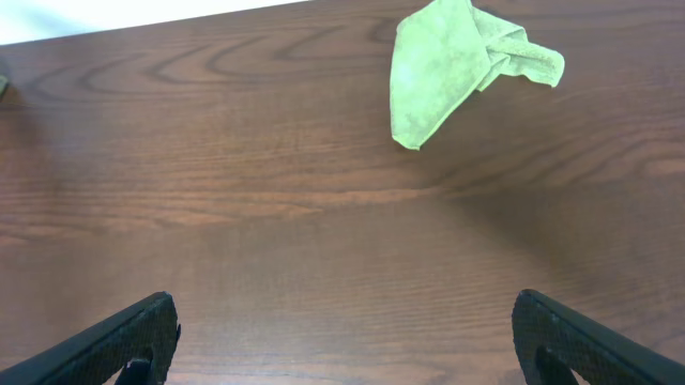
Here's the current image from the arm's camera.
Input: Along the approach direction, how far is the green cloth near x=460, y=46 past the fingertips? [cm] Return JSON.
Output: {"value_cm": 39.0}
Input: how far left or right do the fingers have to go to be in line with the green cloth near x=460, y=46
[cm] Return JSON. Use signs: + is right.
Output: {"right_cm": 14.7}
